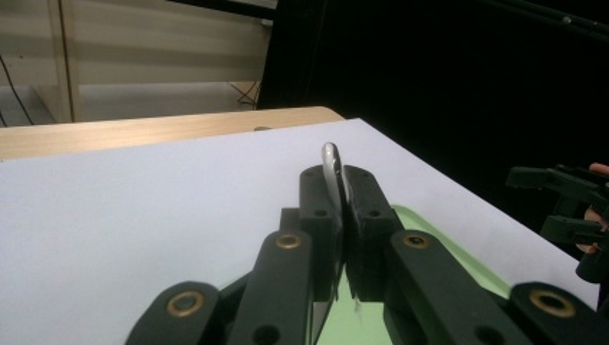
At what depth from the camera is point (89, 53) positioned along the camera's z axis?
48.71 inches

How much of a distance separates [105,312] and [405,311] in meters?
0.238

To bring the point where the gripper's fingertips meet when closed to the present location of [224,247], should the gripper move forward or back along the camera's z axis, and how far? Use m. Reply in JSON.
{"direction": "forward", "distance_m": 0.190}

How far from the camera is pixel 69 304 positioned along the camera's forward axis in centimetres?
22.1

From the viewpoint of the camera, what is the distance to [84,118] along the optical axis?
53.26 inches

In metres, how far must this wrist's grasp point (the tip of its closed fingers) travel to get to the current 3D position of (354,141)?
0.497

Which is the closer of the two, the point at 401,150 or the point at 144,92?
the point at 401,150

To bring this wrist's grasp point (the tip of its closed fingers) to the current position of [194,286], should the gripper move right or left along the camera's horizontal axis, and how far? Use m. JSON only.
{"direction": "left", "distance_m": 0.031}

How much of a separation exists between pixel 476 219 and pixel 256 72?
5.421 feet

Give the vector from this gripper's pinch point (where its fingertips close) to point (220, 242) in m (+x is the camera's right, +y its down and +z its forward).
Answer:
(-0.093, 0.061, 0.194)

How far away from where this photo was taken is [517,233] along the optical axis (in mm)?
500

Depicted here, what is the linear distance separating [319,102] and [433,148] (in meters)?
0.613

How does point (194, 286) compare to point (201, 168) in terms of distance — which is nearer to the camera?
point (194, 286)

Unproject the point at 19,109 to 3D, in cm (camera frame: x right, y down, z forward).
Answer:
(-112.1, -24.7, 121.5)

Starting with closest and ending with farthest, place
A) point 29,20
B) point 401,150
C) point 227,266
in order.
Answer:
point 227,266
point 401,150
point 29,20

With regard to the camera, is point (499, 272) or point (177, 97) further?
point (177, 97)

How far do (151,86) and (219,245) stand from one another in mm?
1615

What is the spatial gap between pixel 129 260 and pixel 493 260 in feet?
1.428

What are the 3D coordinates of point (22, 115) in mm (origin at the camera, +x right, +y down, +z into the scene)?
(-1119, -226, 1225)

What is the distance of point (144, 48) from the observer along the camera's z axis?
4.492 feet

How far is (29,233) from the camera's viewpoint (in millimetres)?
254

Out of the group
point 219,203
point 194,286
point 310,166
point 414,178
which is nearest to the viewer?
point 194,286

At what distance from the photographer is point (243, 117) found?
58.6 cm

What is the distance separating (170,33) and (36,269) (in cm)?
142.8

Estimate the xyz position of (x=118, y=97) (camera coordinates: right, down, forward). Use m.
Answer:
(-0.905, -0.368, 1.503)

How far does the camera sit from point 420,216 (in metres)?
0.430

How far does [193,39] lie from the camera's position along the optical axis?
150.0cm
